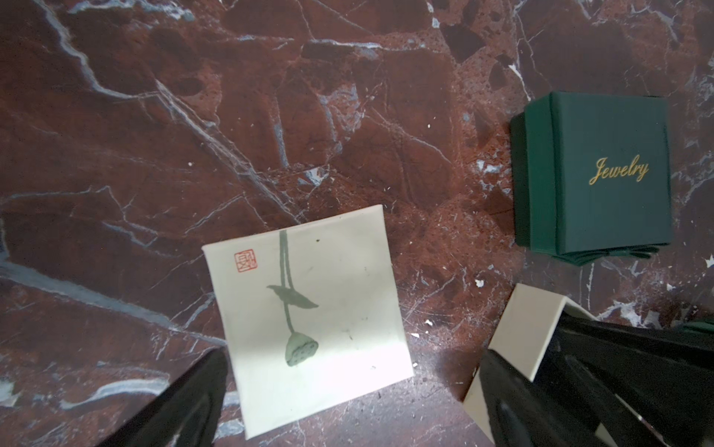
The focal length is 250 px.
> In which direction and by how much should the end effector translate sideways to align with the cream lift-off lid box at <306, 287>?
left: 0.024m
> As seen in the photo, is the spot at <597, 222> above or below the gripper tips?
above
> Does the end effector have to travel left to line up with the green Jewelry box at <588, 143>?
nope
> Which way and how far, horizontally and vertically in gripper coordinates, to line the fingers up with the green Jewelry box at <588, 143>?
right: 0.130m / up: 0.062m
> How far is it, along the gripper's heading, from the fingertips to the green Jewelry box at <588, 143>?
0.081m
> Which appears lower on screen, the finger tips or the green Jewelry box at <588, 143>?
the finger tips
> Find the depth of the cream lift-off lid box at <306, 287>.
0.122m
